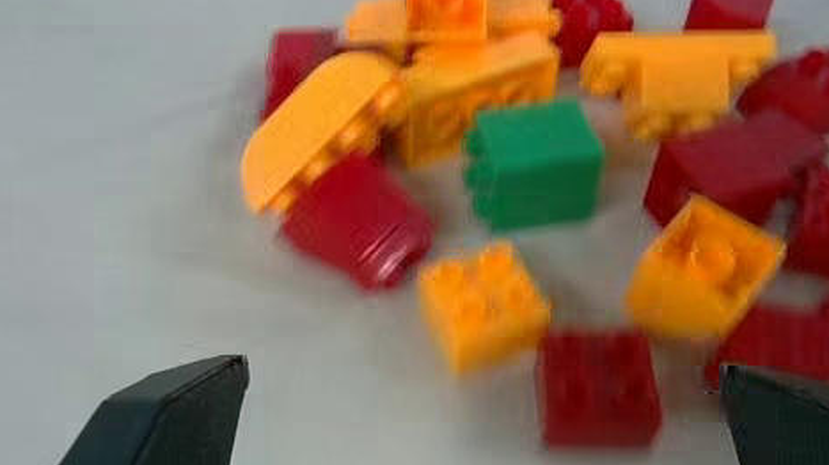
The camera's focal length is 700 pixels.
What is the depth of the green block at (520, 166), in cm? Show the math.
Actual size: about 4.8 cm
Endpoints: (463, 174), (602, 156)
Apparent size = sqrt((602 - 463)^2 + (174 - 156)^2) = 140 px
Distance = focal length * actual size / apparent size = 700 * 4.8 / 140 = 24.0 cm
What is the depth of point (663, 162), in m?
0.24
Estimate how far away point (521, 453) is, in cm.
20.8
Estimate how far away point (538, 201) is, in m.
0.24
